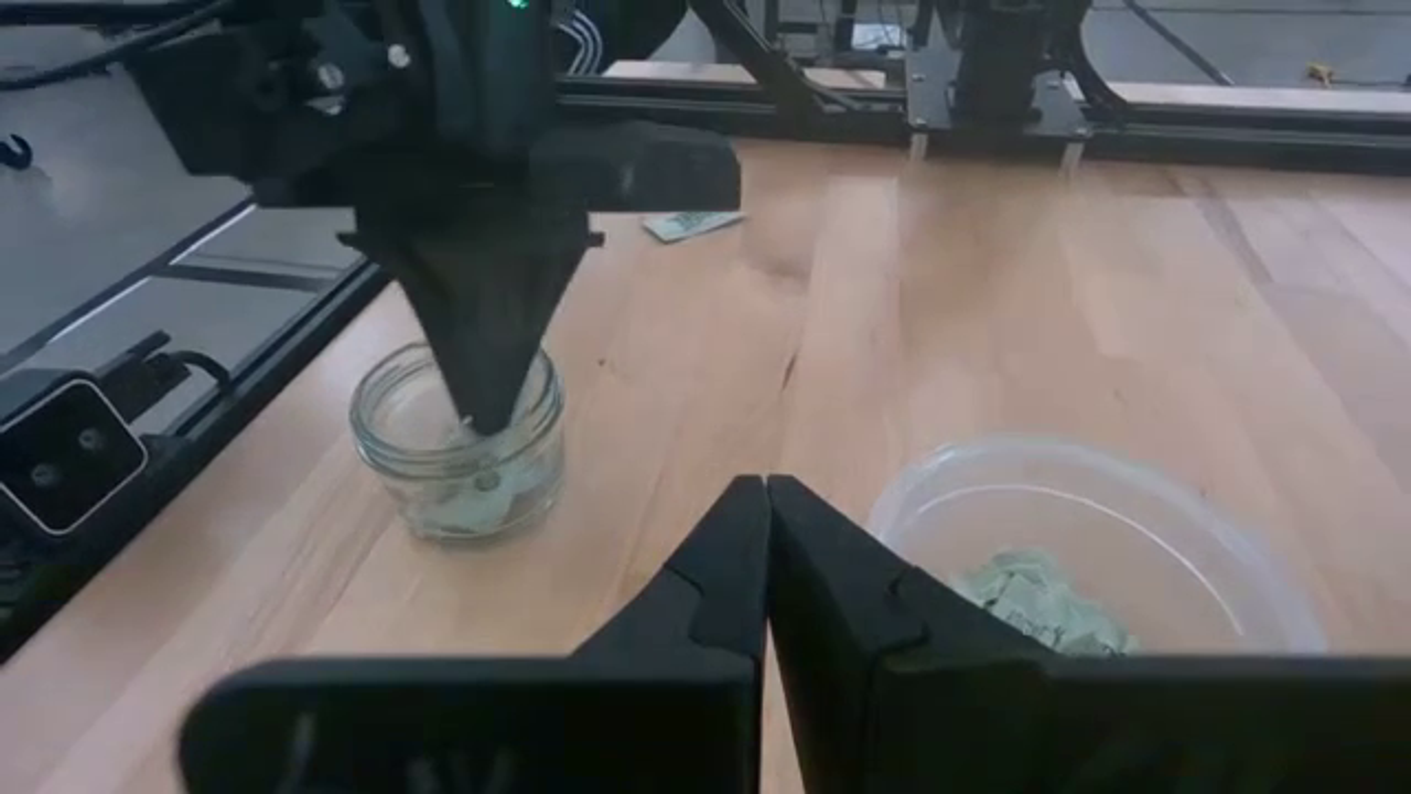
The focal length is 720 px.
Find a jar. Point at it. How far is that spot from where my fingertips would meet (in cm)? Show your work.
Where the fingertips would meet: pixel (774, 522), depth ≈ 10.9 cm
Jar: pixel (472, 484), depth ≈ 24.2 cm
Forward = object depth - fingertip depth = 24.2 - 10.9 = 13.3 cm
Right of the fingertips ≈ -9.0 cm
Down from the fingertips ≈ 1.0 cm
Total distance = √(forward² + right² + down²) = √(13.3² + (-9.0)² + 1.0²) = 16.1 cm
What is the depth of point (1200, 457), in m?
0.28
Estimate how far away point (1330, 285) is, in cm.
37.8
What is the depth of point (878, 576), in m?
0.07
